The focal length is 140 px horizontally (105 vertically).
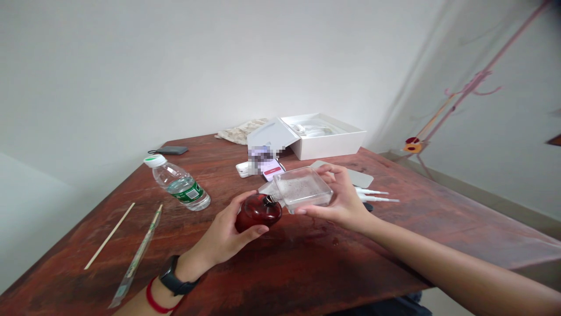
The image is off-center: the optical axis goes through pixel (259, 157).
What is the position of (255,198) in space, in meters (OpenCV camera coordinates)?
(-0.008, 0.096, 0.244)

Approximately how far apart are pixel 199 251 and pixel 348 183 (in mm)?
270

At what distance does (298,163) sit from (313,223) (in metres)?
0.269

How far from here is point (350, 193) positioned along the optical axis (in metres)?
0.201

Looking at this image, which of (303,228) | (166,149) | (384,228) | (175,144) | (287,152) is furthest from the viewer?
(175,144)

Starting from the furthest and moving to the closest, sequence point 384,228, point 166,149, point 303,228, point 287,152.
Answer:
1. point 166,149
2. point 287,152
3. point 303,228
4. point 384,228

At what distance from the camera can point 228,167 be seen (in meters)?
0.546

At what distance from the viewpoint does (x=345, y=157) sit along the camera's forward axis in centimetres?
50.6

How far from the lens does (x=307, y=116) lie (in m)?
0.703

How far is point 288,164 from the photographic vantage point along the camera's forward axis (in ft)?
1.687

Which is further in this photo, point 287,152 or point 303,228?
point 287,152

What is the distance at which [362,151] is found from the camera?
0.524 metres

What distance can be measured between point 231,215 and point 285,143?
1.071 ft

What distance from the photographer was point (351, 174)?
0.386 metres

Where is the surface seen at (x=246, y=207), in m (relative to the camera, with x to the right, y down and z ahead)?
(-0.022, 0.110, 0.229)

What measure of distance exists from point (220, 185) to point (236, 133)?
0.427 meters

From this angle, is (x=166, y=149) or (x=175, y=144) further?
(x=175, y=144)

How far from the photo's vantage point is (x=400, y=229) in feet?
0.662

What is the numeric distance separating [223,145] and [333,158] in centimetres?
53.2

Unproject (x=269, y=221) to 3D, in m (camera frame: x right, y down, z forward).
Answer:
(0.018, 0.144, 0.233)

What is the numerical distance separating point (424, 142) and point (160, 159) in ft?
5.110

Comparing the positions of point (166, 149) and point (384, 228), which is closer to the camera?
point (384, 228)

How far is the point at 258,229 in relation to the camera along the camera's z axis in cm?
20.6
